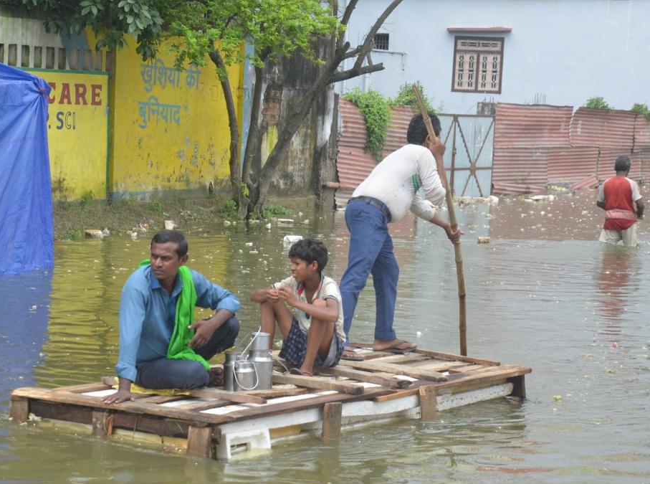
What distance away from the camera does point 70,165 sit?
14.2 metres

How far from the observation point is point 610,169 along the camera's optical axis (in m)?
28.4

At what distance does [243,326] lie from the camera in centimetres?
861

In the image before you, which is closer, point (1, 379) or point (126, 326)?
point (126, 326)

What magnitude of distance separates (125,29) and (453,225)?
7539 mm

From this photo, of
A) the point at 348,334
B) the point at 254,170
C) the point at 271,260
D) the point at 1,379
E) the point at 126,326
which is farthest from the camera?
the point at 254,170

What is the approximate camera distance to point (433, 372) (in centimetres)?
651

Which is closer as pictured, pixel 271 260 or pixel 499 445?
pixel 499 445

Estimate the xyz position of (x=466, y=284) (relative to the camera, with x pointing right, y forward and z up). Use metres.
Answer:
(1.49, 11.40, -0.44)

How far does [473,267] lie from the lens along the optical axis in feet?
41.7

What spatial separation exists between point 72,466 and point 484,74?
27.6m

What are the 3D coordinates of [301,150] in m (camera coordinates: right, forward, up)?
(-0.42, 19.22, 1.63)

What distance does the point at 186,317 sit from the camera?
574 centimetres

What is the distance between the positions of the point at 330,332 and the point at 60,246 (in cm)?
706

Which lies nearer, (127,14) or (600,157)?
(127,14)

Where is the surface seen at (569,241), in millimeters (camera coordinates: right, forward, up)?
(3579, 15888, 10)

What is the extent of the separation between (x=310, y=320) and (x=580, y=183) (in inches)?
858

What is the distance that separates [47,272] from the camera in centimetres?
1080

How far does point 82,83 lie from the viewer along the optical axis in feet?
46.8

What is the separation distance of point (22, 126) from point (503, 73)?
22.3 meters

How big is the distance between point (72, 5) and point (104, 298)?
17.8 ft

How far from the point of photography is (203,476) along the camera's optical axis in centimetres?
501

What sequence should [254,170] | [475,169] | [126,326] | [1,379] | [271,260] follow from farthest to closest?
[475,169] > [254,170] > [271,260] > [1,379] > [126,326]
